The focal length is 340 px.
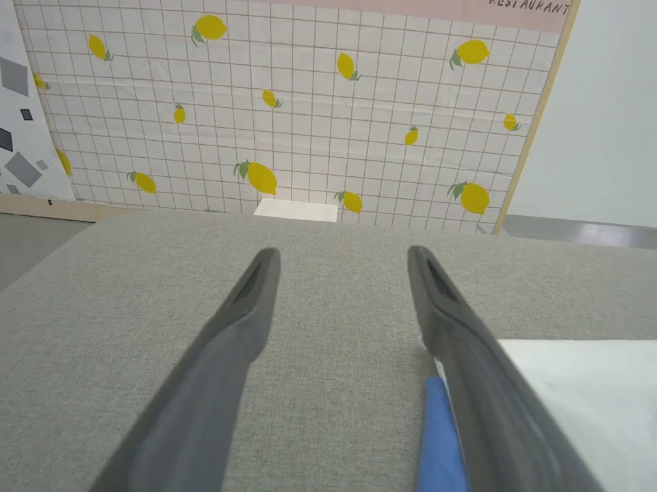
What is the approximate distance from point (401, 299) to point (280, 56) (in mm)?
702

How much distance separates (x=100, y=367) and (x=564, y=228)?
1.355m

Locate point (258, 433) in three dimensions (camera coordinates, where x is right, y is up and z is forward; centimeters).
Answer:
(-4.3, -11.6, 20.9)

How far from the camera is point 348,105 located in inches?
32.47

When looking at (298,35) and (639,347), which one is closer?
(639,347)

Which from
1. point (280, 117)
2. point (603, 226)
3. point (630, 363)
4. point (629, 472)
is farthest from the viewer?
point (603, 226)

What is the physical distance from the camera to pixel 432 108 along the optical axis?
0.817 metres

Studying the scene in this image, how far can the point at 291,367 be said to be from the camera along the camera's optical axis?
24.9 centimetres

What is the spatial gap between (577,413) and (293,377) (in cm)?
19.7

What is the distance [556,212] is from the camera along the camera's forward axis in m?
1.119

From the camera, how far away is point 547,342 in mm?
277

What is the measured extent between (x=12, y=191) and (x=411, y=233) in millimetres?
1273

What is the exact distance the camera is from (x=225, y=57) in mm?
783

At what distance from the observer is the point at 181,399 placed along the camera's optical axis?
0.063 m

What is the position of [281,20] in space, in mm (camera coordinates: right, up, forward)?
(-106, 511, 734)

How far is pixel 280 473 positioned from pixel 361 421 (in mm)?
57

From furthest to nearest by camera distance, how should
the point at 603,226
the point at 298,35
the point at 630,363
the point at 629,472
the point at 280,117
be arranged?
the point at 603,226, the point at 280,117, the point at 298,35, the point at 630,363, the point at 629,472

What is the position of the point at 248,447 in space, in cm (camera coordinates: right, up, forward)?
(-4.8, -12.1, 20.2)

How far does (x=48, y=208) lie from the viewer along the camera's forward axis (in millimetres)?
1059

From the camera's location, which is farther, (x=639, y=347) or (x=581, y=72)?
(x=581, y=72)

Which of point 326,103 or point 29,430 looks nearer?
point 29,430

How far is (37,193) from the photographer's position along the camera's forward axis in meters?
1.028

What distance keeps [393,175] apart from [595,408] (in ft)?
2.475
